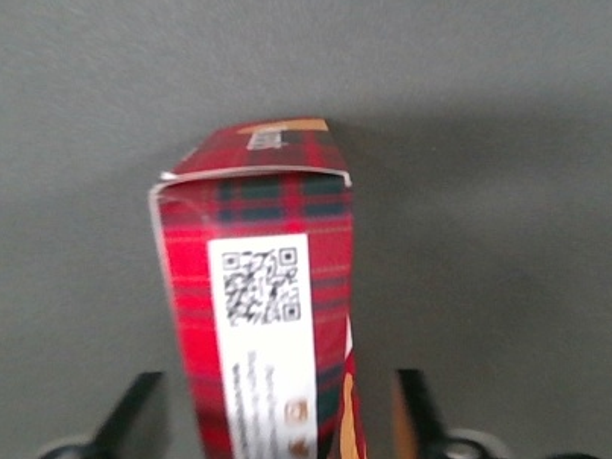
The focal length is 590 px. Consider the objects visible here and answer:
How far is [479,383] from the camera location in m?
0.244

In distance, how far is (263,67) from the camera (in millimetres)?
208

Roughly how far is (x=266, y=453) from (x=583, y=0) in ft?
0.600

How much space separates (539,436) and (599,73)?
5.93 inches

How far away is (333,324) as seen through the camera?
0.122 meters

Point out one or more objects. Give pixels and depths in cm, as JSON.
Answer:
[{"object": "box", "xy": [255, 283], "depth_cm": 11.6}]

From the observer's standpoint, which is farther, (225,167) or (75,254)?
(75,254)

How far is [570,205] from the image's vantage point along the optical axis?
223mm

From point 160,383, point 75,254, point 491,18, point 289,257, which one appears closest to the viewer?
point 289,257

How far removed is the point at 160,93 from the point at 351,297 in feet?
0.346

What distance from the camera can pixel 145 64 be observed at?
0.208 m

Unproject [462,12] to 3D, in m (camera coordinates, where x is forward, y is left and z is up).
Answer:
(0.203, -0.055, 0.077)

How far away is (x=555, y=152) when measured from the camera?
0.217 metres

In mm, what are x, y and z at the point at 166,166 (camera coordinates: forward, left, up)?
(219, 52, 24)

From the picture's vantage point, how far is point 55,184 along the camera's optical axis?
220 millimetres

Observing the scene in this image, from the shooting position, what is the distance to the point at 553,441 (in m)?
0.252

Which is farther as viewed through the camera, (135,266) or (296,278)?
(135,266)

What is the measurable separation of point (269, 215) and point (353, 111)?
0.356 ft
